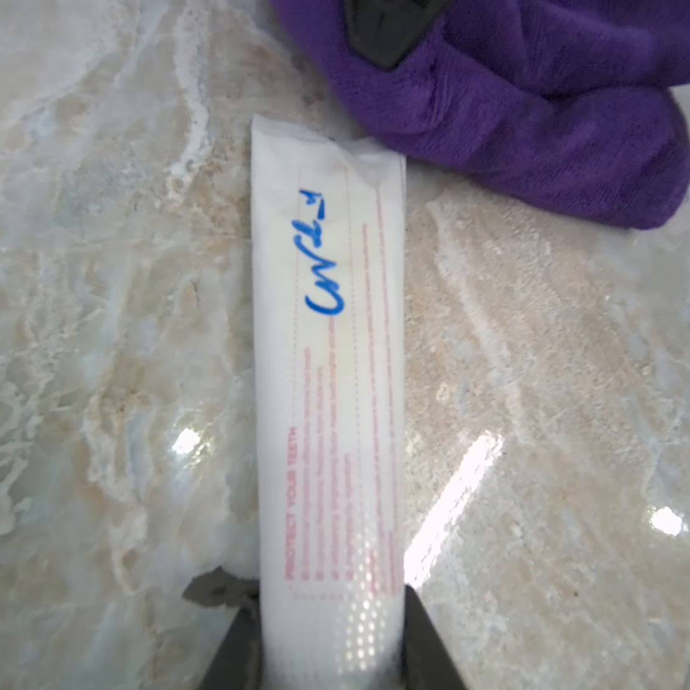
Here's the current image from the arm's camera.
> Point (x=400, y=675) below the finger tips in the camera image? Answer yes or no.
Yes.
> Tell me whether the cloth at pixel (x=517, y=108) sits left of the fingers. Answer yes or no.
no
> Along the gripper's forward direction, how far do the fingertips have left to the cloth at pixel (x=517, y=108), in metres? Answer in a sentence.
Counting only the direction the gripper points, the cloth at pixel (x=517, y=108) is ahead of the jaw tips by 0.087 m.
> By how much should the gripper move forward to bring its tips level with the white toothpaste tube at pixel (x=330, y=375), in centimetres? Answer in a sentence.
Only counting the approach direction, the white toothpaste tube at pixel (x=330, y=375) is forward of the fingertip plane by 2.3 cm.
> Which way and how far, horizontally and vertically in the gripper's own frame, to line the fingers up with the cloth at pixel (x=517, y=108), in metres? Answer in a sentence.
To line the gripper up with the cloth at pixel (x=517, y=108) in its own frame, it should move 0.057 m to the right and 0.096 m up.
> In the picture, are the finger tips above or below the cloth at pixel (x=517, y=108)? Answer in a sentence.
The finger tips appear below the cloth at pixel (x=517, y=108) in the picture.
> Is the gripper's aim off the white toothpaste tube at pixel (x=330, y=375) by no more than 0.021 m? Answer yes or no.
no
